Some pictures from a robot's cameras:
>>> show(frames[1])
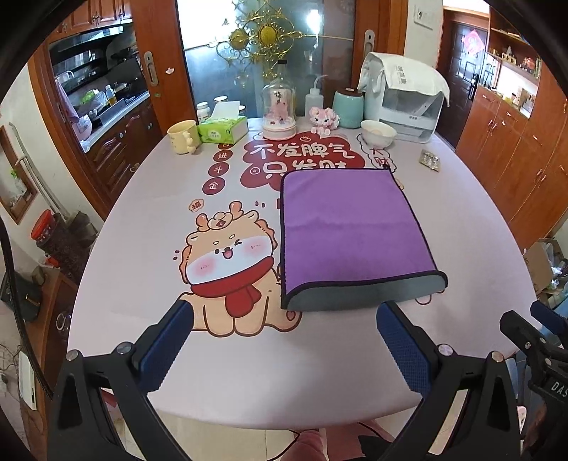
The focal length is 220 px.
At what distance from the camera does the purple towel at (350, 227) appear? About 404mm.
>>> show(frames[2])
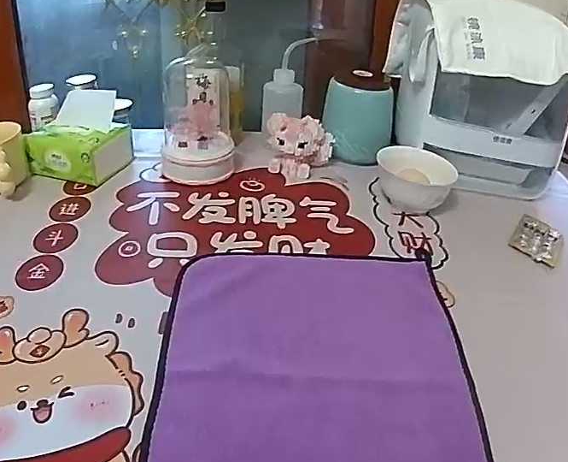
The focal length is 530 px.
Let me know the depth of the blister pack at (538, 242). Approximately 700mm.
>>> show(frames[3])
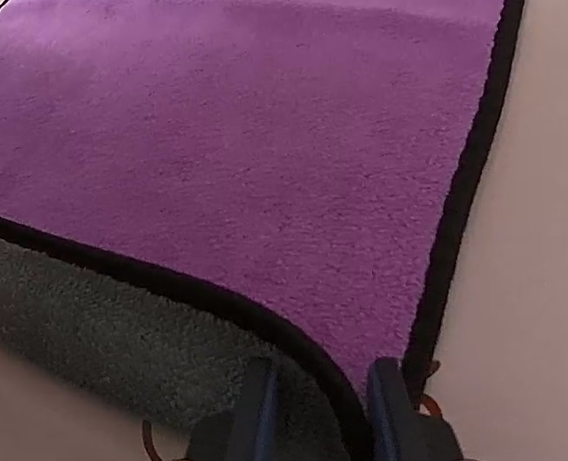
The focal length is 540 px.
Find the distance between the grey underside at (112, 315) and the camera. The grey underside at (112, 315) sits about 154mm away.
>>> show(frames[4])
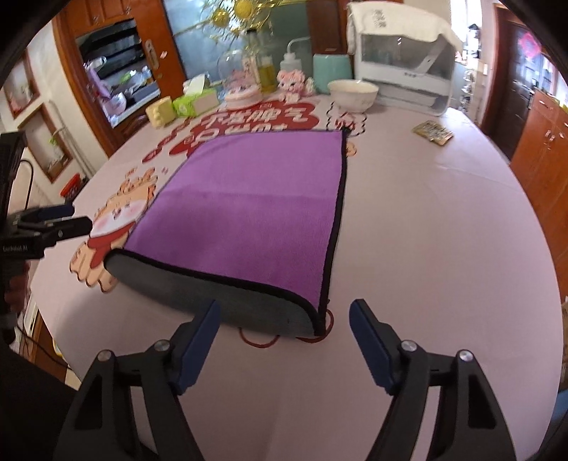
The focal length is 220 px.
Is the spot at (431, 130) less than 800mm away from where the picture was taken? yes
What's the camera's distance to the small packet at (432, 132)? Looks like 337mm.
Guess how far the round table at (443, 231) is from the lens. Looks like 213mm.
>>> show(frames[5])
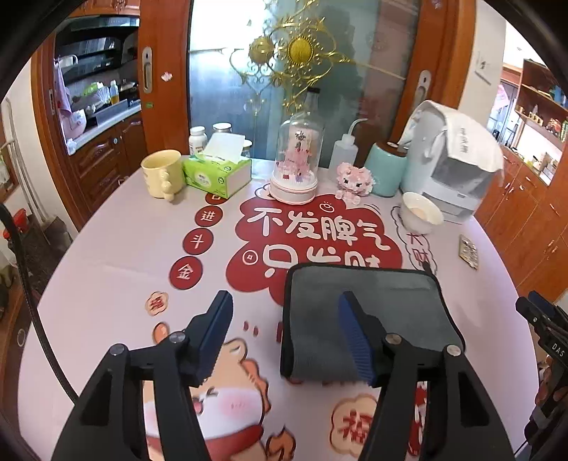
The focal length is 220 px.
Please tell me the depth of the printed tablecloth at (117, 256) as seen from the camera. The depth is 318mm.
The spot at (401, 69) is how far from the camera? The camera is 398mm from the spot at (401, 69).
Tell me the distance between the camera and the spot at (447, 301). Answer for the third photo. That's 141mm.
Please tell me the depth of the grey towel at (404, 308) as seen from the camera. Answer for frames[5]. Estimated at 304mm.
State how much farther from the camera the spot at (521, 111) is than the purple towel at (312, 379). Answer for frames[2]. Roughly 272mm farther from the camera.
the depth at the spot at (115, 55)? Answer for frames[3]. Depth: 222mm.
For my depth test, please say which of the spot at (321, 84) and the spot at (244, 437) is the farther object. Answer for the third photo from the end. The spot at (321, 84) is further away.
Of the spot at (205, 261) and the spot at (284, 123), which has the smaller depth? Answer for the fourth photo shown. The spot at (205, 261) is in front.
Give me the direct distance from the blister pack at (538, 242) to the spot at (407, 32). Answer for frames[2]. It comes to 370mm.
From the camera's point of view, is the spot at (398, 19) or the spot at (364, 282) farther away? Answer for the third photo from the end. It would be the spot at (398, 19).
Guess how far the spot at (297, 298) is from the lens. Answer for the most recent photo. 302mm, roughly.
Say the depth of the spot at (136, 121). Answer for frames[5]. 1214mm or so.
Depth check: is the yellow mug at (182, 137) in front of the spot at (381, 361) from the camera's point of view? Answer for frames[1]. no
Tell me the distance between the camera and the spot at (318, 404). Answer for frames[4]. It's about 141mm away.
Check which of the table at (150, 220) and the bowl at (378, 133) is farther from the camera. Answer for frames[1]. The bowl is farther.
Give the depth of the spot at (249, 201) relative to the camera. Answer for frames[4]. 273mm or so.
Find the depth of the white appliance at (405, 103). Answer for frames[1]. That's 520mm.
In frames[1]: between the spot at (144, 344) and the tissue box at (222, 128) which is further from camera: It would be the tissue box at (222, 128).
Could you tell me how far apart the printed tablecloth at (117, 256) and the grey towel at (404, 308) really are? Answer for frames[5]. About 509mm apart.
